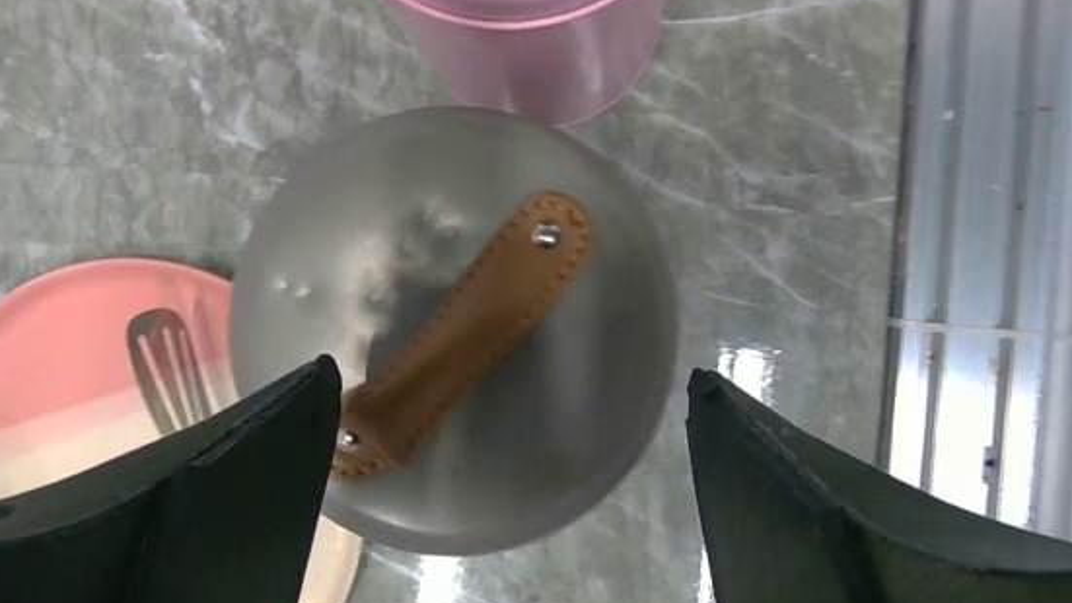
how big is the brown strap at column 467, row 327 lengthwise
Approx. 3in
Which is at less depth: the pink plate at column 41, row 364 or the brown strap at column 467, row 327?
The brown strap
